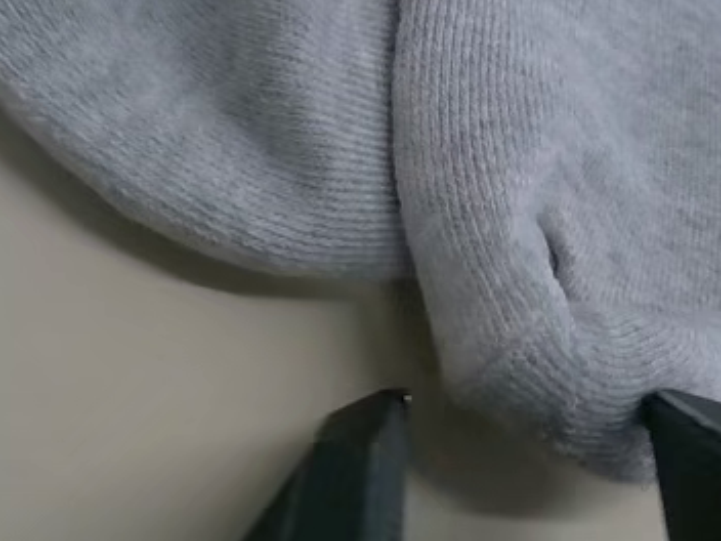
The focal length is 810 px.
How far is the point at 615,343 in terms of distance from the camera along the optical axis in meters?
0.094

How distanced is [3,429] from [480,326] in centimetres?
5.0

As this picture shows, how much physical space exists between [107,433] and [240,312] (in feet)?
0.063

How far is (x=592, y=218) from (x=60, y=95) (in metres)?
0.068

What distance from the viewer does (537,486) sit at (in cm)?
11.1

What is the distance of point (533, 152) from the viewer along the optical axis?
3.81 inches

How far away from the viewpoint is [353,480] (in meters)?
0.072

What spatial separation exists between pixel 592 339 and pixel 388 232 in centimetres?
2.7

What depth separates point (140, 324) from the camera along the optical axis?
0.090 m

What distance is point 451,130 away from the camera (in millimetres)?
93

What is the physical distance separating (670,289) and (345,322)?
0.053m

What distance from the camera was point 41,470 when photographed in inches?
3.32

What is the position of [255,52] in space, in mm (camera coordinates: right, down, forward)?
(-11, -23, 91)

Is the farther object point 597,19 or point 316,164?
point 597,19

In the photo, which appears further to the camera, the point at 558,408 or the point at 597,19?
the point at 597,19

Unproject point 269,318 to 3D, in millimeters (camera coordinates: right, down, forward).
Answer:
(-10, 6, 94)

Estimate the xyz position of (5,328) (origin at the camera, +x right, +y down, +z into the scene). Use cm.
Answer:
(-3.6, 0.6, 8.5)

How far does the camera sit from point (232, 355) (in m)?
0.092

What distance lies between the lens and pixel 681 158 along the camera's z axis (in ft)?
0.432

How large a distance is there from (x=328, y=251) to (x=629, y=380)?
1.52 inches
